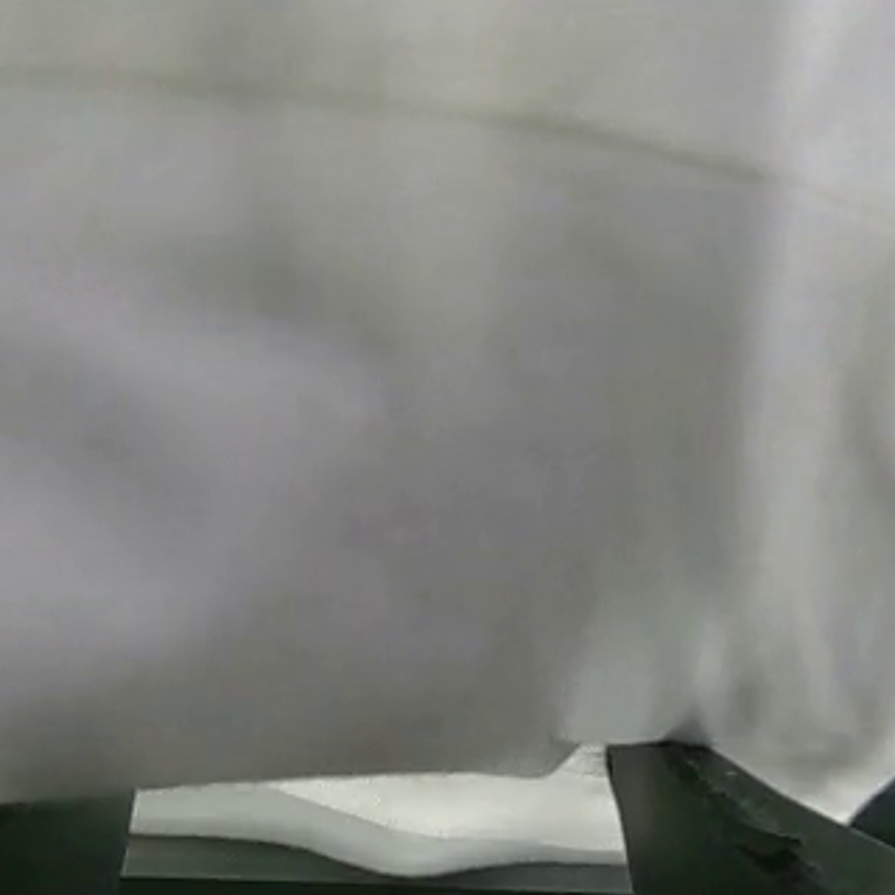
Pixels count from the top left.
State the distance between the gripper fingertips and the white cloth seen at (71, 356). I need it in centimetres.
About 7.0 cm from the white cloth seen at (71, 356).
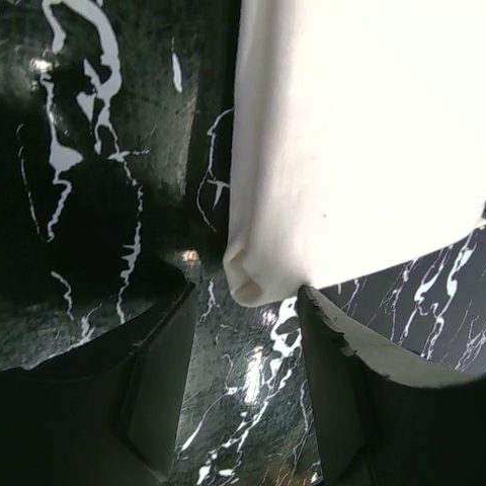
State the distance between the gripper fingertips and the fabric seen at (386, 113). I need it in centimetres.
About 9.1 cm from the fabric.
